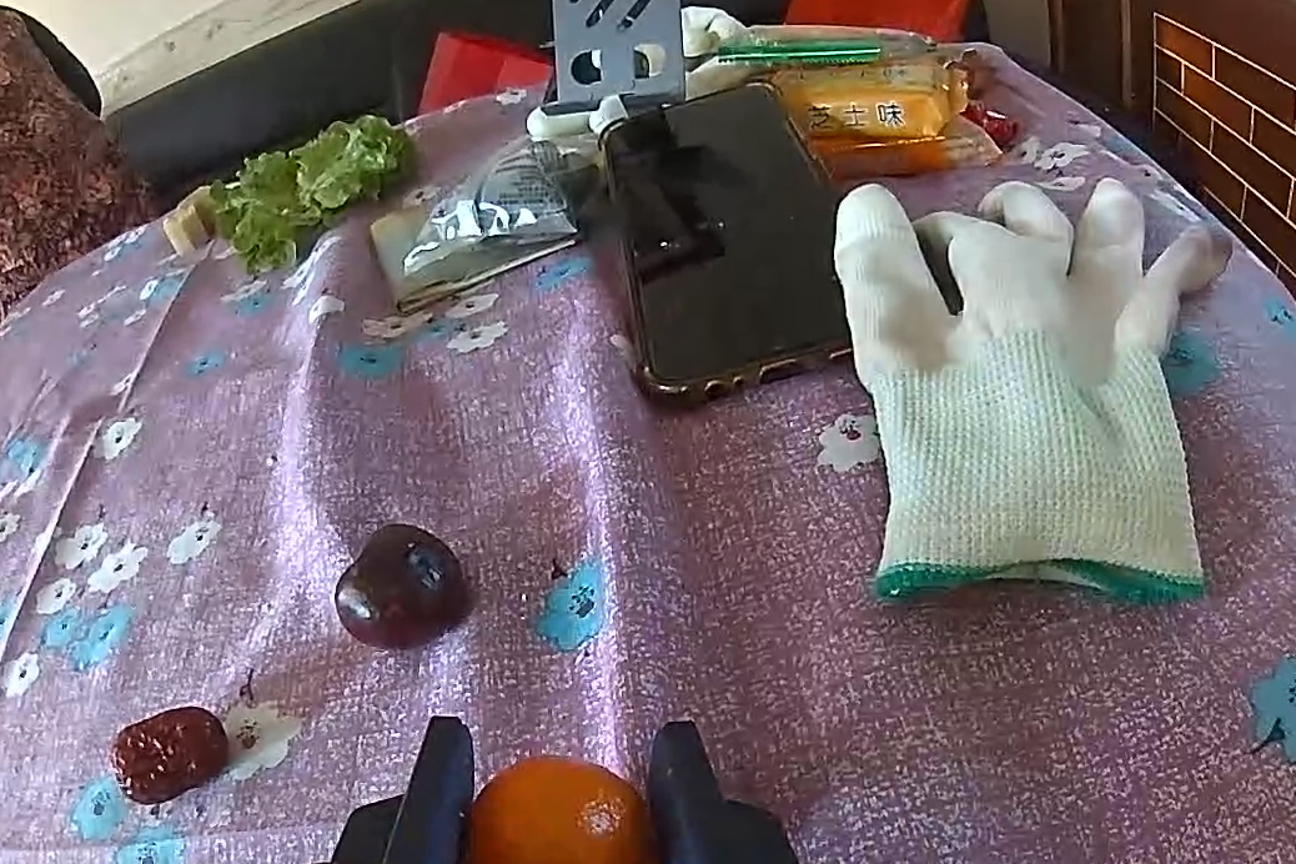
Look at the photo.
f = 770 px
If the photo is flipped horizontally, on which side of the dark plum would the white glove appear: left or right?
Left

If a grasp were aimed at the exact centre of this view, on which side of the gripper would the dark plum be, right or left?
Left

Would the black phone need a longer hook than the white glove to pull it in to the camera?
Yes

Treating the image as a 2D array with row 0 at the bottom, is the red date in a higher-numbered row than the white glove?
No

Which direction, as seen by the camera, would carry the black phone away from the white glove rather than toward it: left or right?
Left

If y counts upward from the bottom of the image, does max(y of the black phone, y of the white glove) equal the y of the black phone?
Yes

